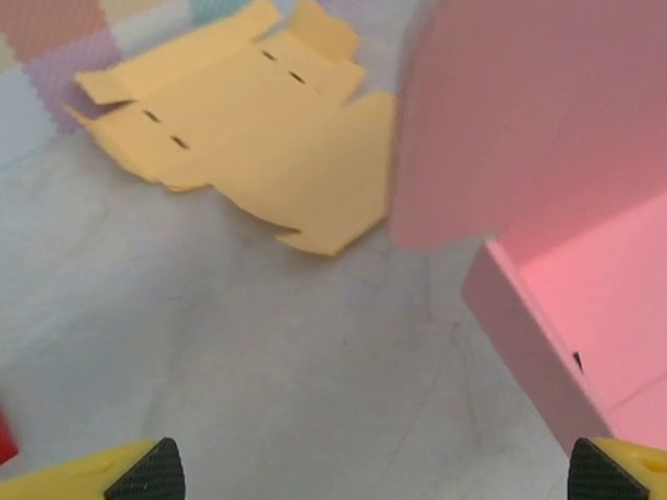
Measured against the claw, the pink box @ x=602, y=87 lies right.
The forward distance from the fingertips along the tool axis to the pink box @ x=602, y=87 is 3.9 cm.
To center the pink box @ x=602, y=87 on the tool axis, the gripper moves 4.4 cm right and 5.8 cm up.
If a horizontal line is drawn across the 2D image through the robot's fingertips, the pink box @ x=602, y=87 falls above it.
